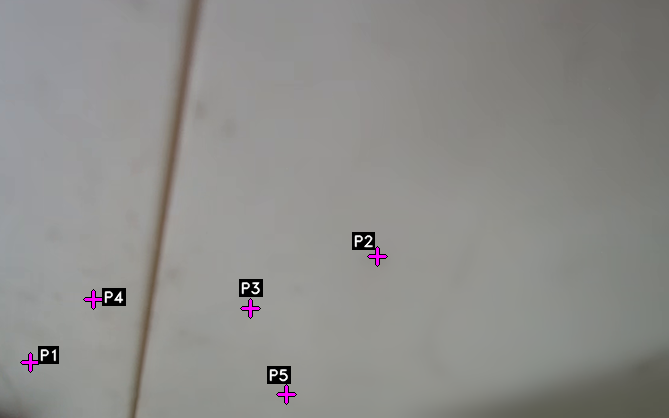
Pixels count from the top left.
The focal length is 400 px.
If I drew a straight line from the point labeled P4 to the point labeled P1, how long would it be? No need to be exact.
About 2 centimetres apart.
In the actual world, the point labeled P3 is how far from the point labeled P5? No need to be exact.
It comes to 2 centimetres.
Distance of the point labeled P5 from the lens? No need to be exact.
Its depth is about 6 centimetres.
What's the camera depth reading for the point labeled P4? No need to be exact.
Roughly 5 centimetres.
